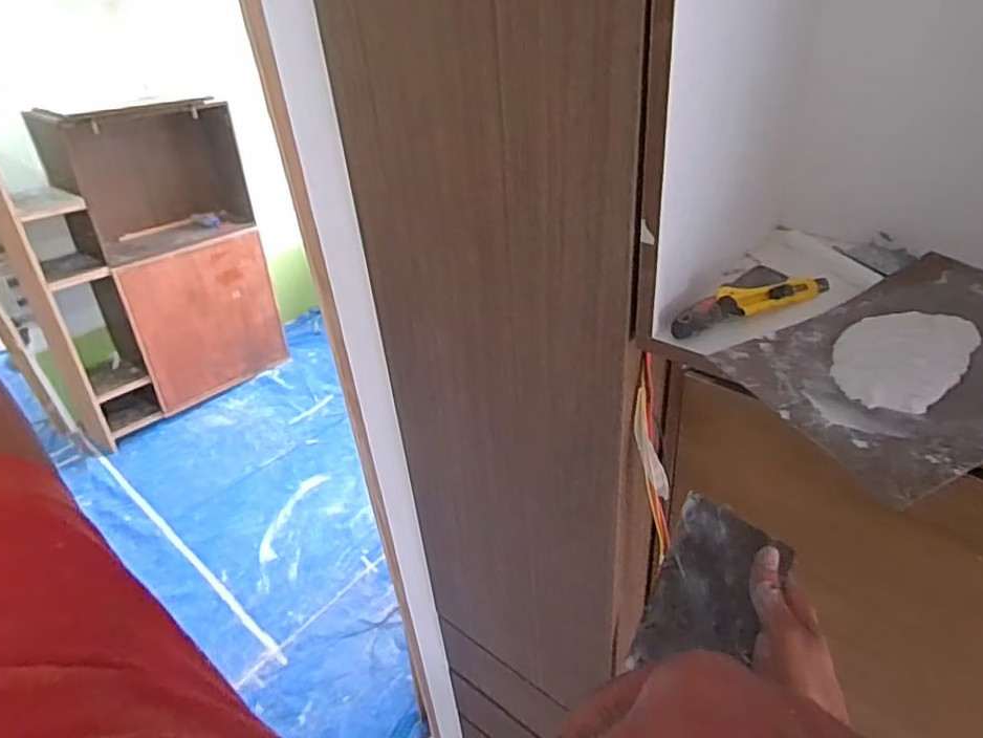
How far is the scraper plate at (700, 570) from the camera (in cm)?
50.2
